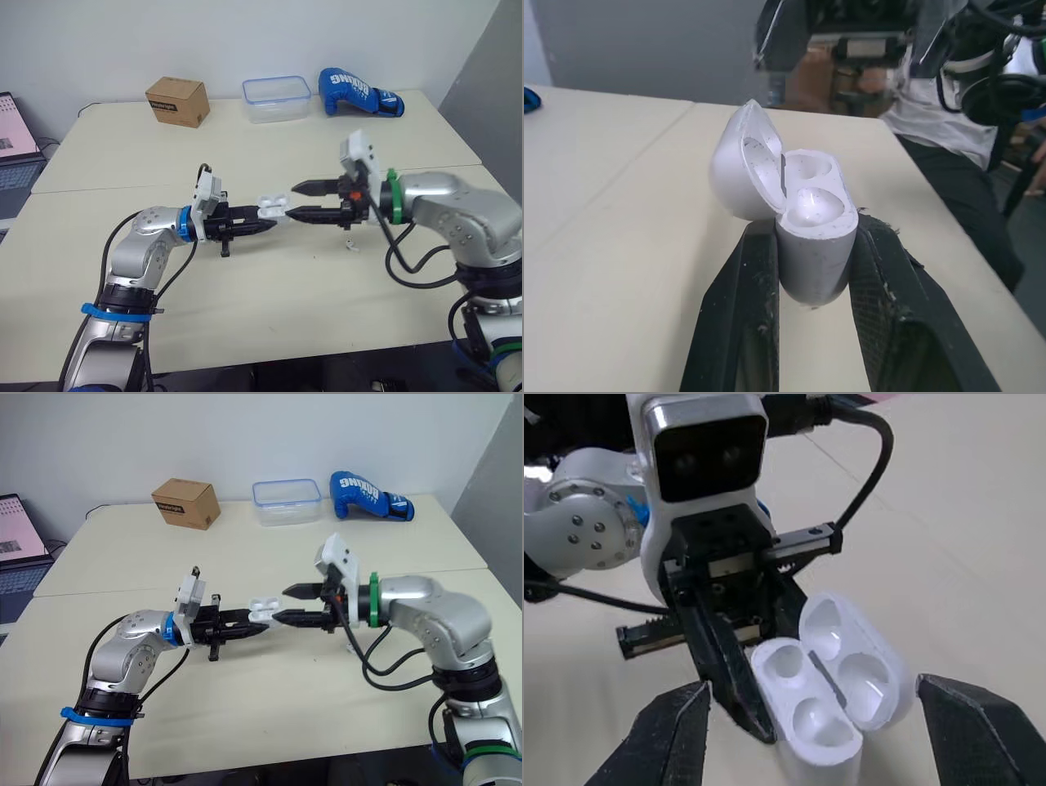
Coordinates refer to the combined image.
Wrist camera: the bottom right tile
Question: Is the case @ (830,688) small enough across to fit a 0.02 metres opening?
Answer: no

Question: What's the distance from my viewpoint to the case @ (830,688)?
Answer: 0.132 metres

